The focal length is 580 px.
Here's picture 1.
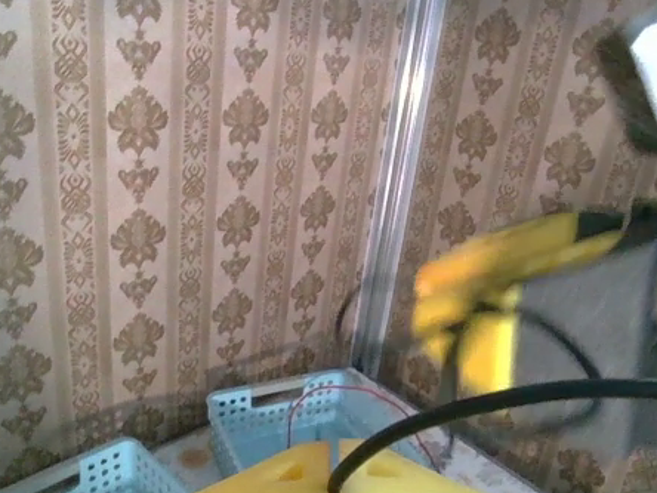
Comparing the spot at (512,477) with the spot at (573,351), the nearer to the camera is the spot at (573,351).
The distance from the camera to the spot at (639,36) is 6.6 in.
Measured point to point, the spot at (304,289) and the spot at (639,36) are 29.8 in apart.
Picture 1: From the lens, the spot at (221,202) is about 28.8 in away.
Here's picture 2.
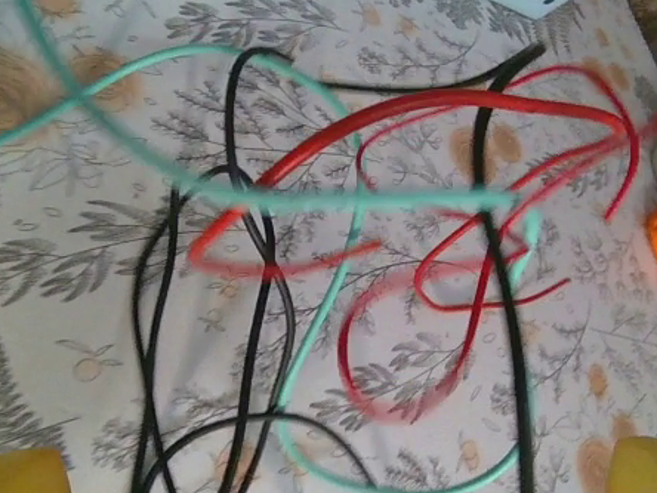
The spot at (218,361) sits 8.8 in from the camera.
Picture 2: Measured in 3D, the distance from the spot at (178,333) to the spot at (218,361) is 0.8 in.
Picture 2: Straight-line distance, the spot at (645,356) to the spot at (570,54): 9.9 in.
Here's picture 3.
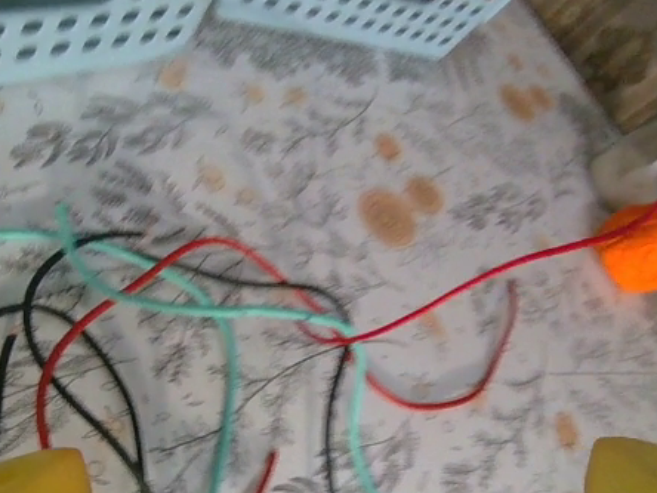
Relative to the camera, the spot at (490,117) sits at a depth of 17.8 in.
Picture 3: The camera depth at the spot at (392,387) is 11.2 in.
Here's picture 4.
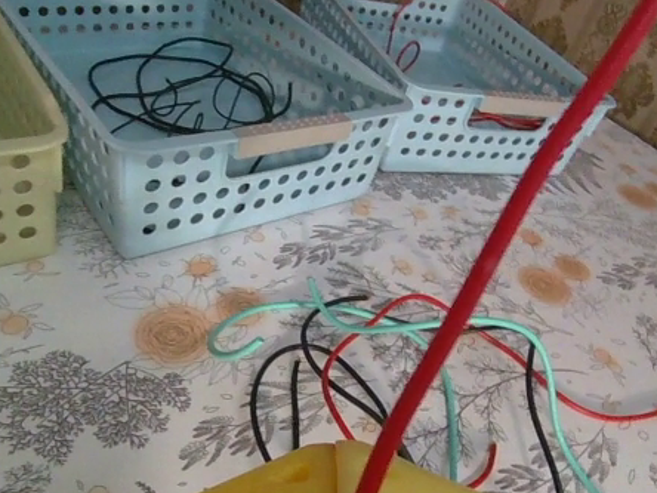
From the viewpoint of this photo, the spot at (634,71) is 28.8 in away.
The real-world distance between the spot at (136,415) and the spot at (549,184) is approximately 16.5 in.
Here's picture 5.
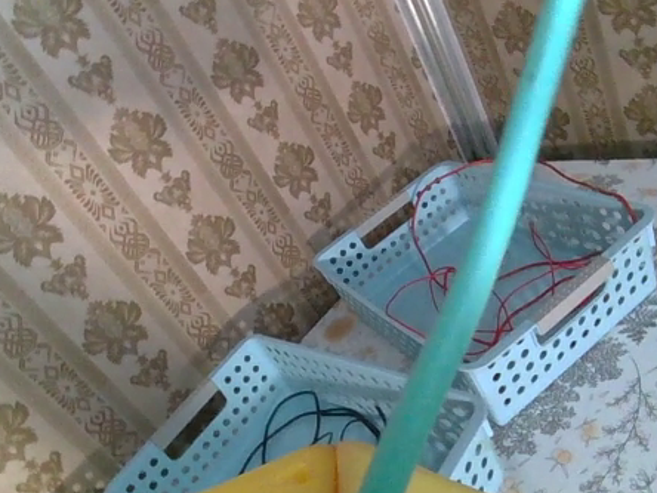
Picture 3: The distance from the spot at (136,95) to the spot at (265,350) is 5.6 in.
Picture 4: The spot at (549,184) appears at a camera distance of 20.9 in.
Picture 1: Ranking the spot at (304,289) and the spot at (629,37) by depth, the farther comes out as the spot at (304,289).
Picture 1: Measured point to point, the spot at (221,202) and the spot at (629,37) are 23.8 in apart.
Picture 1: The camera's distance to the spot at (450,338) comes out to 6.4 in.
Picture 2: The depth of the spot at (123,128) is 9.2 in.
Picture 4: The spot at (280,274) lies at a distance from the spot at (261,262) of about 0.6 in.
